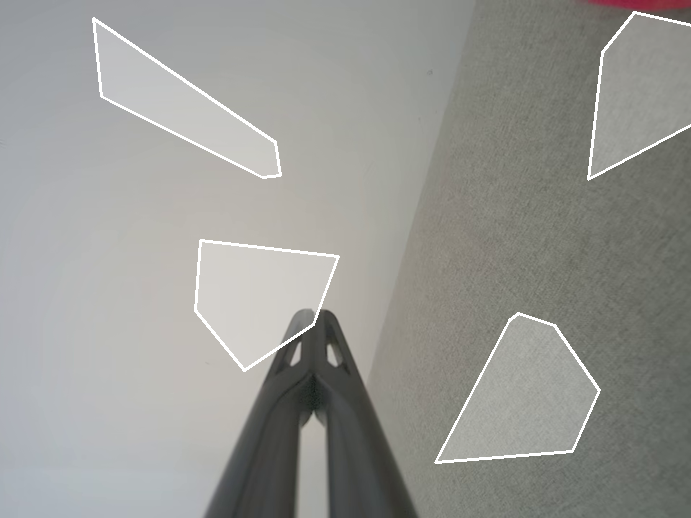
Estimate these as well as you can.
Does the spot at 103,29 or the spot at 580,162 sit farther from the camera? The spot at 103,29
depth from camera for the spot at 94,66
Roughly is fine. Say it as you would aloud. Four hundred nine millimetres
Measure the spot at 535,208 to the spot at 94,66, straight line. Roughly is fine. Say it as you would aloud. Five hundred thirteen millimetres
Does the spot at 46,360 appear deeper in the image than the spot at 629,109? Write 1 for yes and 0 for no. 1
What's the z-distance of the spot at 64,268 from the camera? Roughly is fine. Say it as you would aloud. Five hundred five millimetres
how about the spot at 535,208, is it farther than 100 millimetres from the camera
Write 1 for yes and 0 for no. 1
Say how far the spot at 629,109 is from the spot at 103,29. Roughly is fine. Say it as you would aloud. Five hundred twenty-four millimetres
